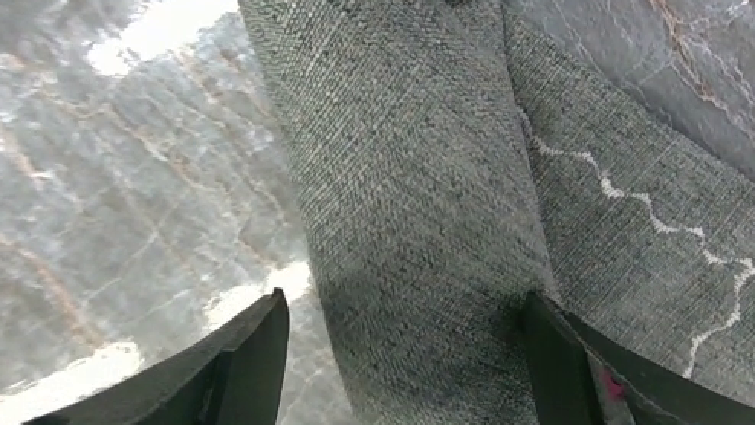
Operator: How far is the dark grey napkin near x=399, y=194 from the end effector fingertips? Roughly is fine. Spell it out.
Robot: Three centimetres
